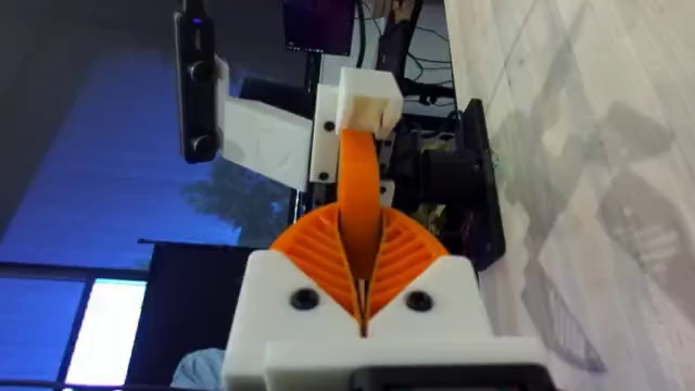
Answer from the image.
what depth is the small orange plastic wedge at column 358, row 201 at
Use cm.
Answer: 18.0 cm
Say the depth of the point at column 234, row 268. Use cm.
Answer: 170.7 cm
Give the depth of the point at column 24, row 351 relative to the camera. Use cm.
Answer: 190.3 cm
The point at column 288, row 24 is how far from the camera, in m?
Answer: 2.024 m
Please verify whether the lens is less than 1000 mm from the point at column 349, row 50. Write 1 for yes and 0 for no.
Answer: 0
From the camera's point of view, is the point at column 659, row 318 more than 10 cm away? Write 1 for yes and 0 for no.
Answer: 1
